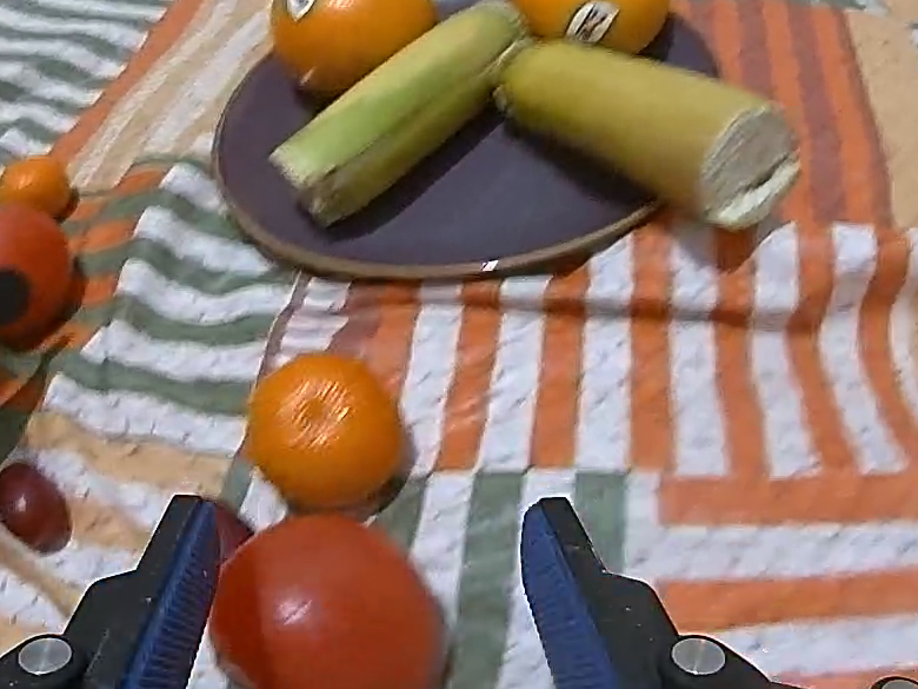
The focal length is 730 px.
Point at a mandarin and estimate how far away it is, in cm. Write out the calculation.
Location: (325, 429)
Edge pixels: (246, 428), (409, 439)
Size in pixels = √((409 − 246)² + (439 − 428)²) = 163 px
Physical size ≈ 3.9 cm
Depth = focal length × physical size / size in pixels = 730 × 3.9 / 163 = 17.5 cm
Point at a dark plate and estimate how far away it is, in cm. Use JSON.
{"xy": [481, 209], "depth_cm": 23.0}
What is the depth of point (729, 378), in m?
0.177
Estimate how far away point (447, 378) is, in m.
0.196
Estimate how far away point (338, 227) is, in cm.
23.8
